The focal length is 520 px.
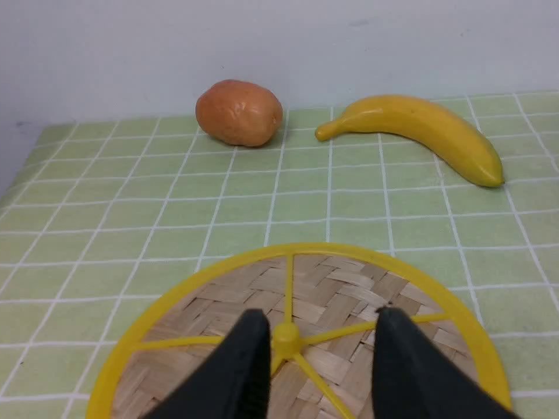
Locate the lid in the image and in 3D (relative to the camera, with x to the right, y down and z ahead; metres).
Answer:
(297,314), at (0.010, 0.059, 0.293)

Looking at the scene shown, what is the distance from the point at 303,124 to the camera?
1.587 ft

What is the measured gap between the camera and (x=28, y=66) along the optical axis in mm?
486

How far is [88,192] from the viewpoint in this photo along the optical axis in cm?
43.4

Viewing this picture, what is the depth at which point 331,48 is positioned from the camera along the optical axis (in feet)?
1.517

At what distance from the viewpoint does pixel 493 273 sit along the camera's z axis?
0.311 m

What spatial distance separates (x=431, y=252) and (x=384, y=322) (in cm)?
24.0

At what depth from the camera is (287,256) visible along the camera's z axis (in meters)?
0.334

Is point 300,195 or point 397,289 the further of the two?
point 300,195

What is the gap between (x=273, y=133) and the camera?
1.449 feet

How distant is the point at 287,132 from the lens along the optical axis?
47.4cm

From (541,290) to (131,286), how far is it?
0.250 meters

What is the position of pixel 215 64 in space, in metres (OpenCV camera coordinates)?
(-0.057, -0.130, 0.478)

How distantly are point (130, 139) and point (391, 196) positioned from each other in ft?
0.833

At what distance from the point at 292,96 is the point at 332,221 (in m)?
0.173

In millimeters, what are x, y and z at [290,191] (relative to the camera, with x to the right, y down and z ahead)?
(9, -14, 403)

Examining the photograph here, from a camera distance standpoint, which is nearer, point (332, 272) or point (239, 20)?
point (332, 272)
